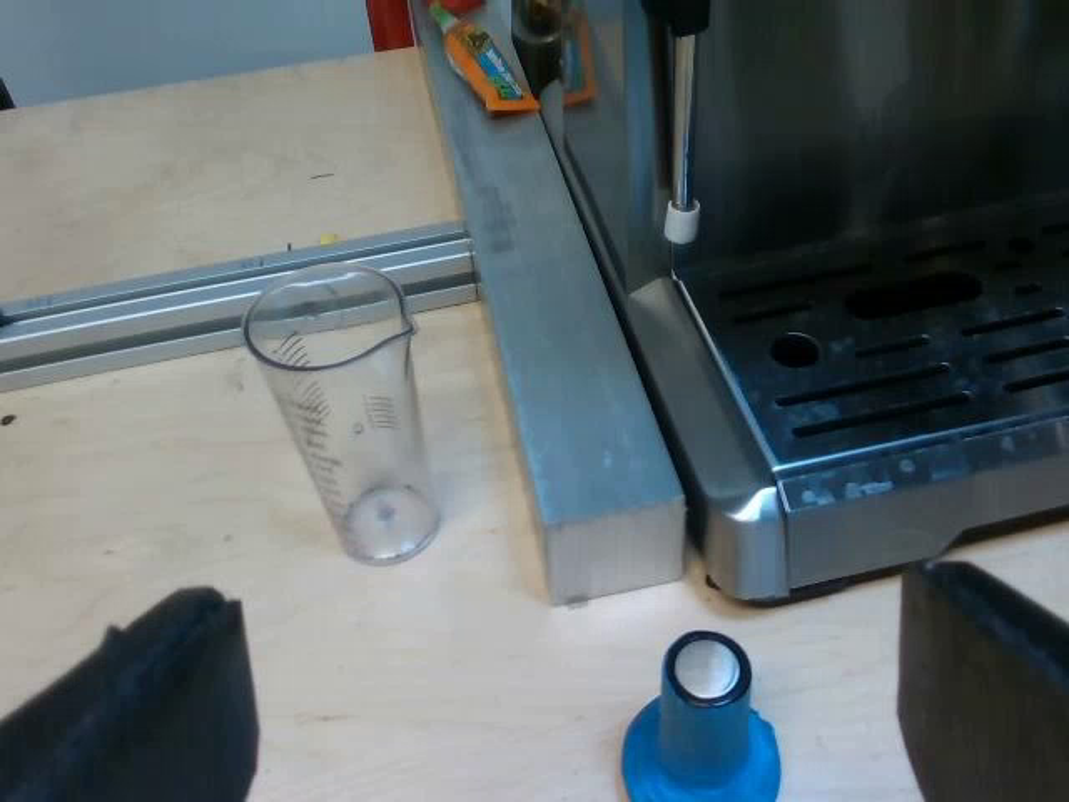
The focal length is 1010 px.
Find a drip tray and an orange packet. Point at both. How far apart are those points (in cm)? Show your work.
Drip tray: at (911, 341), depth ≈ 38.4 cm
Orange packet: at (473, 54), depth ≈ 54.5 cm
Offset across the image ≈ 24.3 cm
Depth offset = 54.5 − 38.4 = 16.1 cm
Straight-line distance = √(offset across the image² + depth offset²) = √(24.3² + 16.1²) = 29.1 cm
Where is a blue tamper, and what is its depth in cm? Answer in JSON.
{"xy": [695, 744], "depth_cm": 29.1}
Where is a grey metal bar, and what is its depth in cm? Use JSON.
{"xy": [603, 483], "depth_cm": 35.5}
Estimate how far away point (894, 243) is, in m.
0.425
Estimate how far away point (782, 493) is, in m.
0.342
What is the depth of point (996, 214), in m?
0.432
